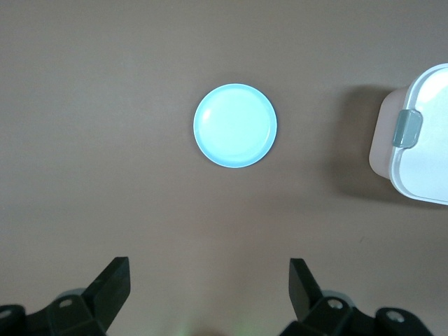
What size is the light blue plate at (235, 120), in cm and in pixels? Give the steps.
Real size ≈ 18.5 cm
Edge pixels: (235, 84), (235, 167)
Size in pixels = 167 - 84 = 83 px
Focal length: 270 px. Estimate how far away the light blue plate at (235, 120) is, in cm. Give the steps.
Depth = focal length * real size / size in pixels = 270 * 18.5 / 83 = 60.2 cm
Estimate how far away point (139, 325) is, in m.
0.708
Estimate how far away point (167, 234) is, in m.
0.667
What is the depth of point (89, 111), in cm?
62.5
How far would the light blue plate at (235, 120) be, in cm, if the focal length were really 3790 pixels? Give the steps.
Depth = focal length * real size / size in pixels = 3790 * 18.5 / 83 = 844.8 cm
